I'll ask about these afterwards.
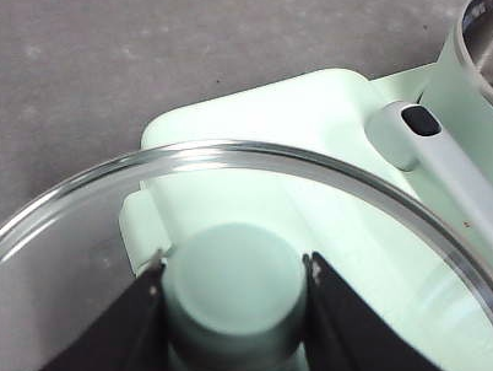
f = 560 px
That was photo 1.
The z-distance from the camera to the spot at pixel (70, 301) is 162 millimeters.
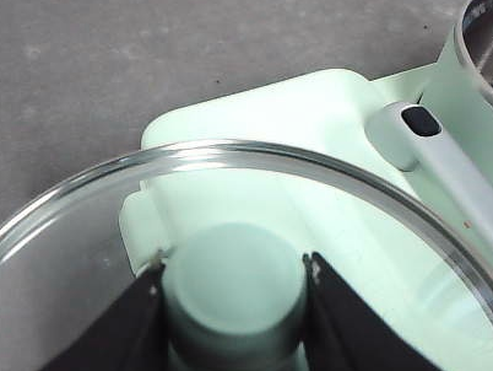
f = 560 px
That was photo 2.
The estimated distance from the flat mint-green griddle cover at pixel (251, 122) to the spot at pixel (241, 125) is 8 millimeters.
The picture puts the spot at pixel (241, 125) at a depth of 346 millimeters.
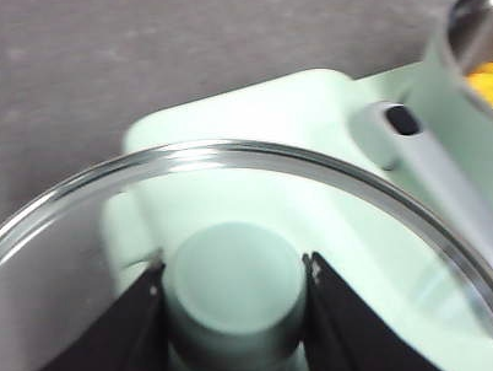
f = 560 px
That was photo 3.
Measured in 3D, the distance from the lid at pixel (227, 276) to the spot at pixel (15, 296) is 78 millimeters.
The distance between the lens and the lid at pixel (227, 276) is 109 millimeters.
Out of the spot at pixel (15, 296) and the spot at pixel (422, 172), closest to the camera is the spot at pixel (15, 296).
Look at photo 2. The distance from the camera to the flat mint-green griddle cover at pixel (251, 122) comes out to 348 millimeters.
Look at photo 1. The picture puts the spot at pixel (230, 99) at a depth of 357 millimeters.
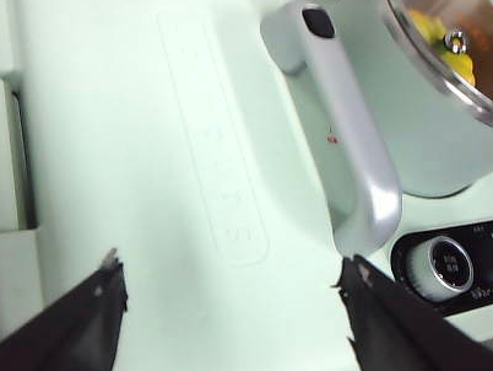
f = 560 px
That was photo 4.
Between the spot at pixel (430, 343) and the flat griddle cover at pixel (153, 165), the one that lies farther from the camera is the flat griddle cover at pixel (153, 165).
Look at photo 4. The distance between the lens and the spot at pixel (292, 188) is 281 millimeters.
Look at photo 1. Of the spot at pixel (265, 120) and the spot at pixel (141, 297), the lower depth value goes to the spot at pixel (141, 297).
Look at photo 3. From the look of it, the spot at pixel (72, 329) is 160 millimeters from the camera.
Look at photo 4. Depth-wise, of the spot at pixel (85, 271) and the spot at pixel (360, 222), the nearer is the spot at pixel (85, 271).
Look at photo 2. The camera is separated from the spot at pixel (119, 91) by 465 millimeters.
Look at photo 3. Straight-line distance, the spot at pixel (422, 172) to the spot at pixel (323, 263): 204 millimeters.
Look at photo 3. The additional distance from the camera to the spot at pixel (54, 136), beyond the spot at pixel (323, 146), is 90 millimeters.
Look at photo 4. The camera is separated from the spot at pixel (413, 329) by 89 millimeters.
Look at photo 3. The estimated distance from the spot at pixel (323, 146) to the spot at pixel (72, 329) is 216 millimeters.
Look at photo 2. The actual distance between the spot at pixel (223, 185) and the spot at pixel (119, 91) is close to 311 millimeters.
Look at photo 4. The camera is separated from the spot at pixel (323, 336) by 255 millimeters.
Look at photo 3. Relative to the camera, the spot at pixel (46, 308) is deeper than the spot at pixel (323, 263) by 46 millimeters.
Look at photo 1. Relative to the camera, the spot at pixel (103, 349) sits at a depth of 86 millimeters.
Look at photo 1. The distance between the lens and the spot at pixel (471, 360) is 157 millimeters.
